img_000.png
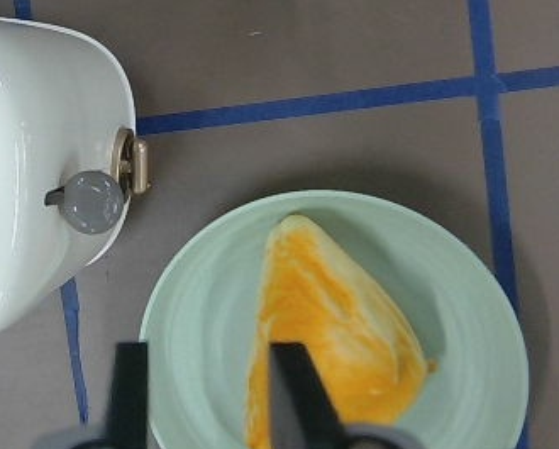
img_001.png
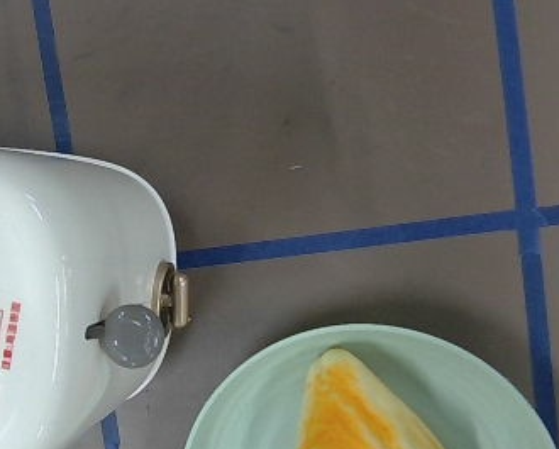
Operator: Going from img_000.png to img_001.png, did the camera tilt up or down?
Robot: Up
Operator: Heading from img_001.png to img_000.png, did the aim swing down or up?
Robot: Down
